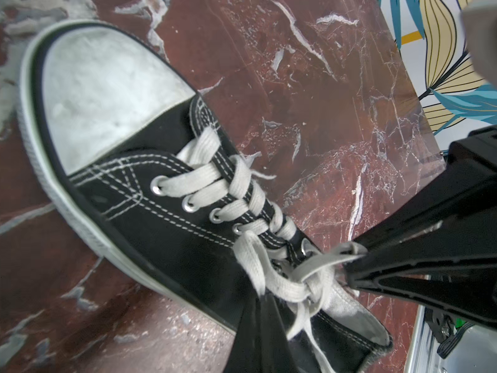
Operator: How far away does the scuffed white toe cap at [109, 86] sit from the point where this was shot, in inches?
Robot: About 3.6 in.
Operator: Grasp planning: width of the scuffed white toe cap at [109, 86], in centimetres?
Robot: About 5.3 cm.
